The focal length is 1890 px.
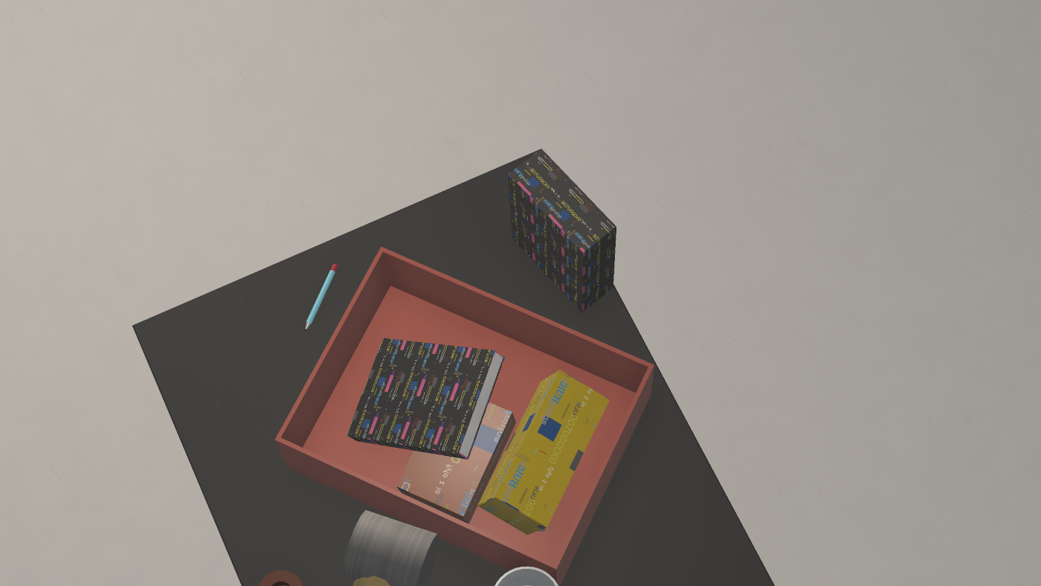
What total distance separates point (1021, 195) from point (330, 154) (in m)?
1.36

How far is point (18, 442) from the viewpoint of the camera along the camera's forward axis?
11.654ft

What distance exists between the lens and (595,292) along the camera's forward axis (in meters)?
2.59

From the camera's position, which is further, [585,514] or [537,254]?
[537,254]

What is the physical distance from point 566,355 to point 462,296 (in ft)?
0.53

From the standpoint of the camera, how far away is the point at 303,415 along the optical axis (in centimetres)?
249.1

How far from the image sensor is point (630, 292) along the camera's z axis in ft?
11.94

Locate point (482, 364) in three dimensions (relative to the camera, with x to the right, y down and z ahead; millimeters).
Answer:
(-48, 91, 2415)

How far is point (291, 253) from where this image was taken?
12.101 ft

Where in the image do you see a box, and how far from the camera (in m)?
(562, 230), 2.445 m

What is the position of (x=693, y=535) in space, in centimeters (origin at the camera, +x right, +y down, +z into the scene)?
(22.8, 31.9, 249.7)

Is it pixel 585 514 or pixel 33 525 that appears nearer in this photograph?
pixel 585 514

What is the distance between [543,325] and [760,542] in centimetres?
110.5

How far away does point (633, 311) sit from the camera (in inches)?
142.68

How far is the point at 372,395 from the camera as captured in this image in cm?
251.4

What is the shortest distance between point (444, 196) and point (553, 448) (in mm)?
474

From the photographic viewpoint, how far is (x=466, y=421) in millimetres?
2388

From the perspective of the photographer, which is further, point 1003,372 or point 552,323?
point 1003,372

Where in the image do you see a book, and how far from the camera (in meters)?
(426,397), 2.451 meters
